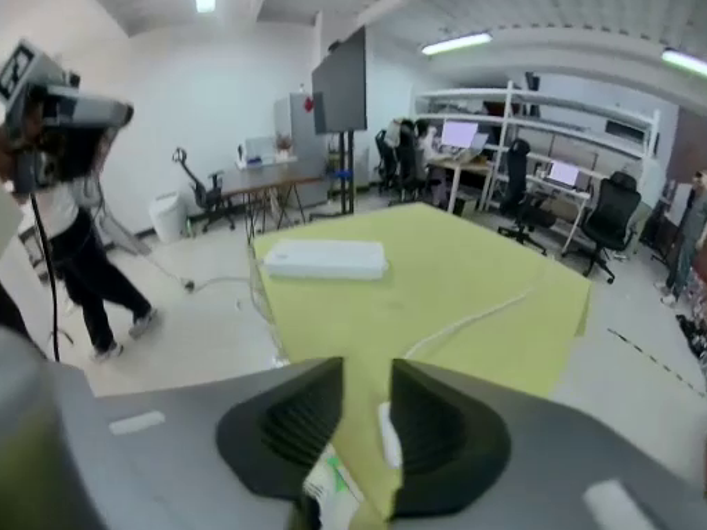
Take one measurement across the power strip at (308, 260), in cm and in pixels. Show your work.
Real span ≈ 21.9 cm
Endpoints: (264, 260), (385, 260)
Apparent span = 385 - 264 = 121 px
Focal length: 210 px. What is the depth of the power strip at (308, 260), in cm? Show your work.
Distance = focal length · real span / apparent span = 210 · 21.9 / 121 = 38.0 cm
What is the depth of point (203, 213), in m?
2.47
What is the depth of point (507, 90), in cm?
208.3
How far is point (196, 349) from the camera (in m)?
1.01
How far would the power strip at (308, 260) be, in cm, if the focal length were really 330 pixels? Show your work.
Distance = focal length · real span / apparent span = 330 · 21.9 / 121 = 59.7 cm
